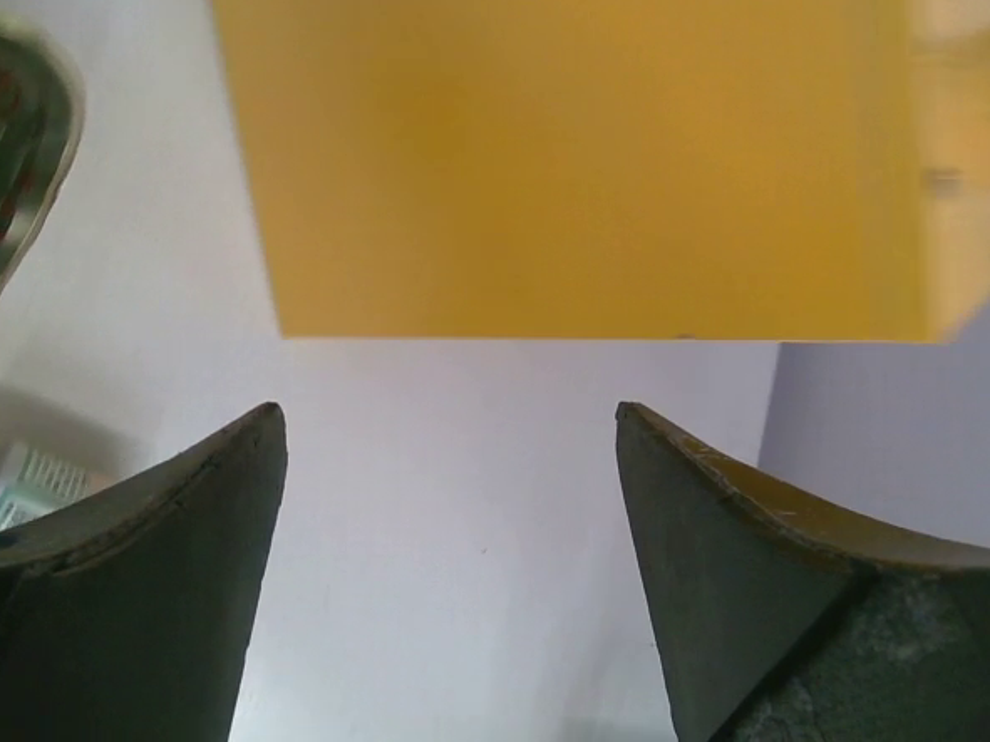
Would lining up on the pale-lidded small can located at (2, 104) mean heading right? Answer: no
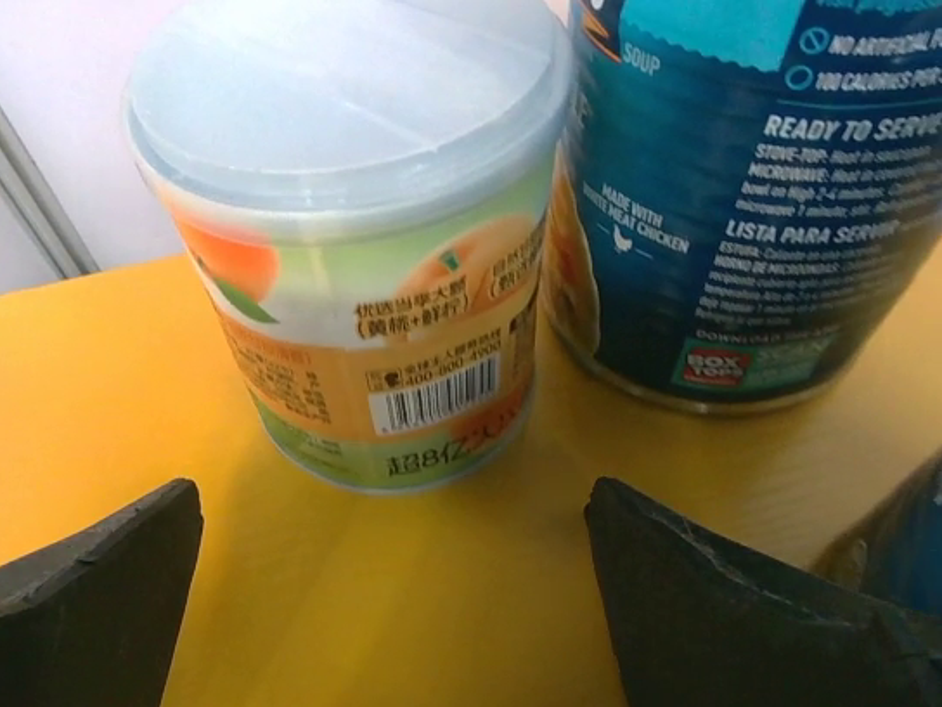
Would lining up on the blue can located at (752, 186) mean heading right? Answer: yes
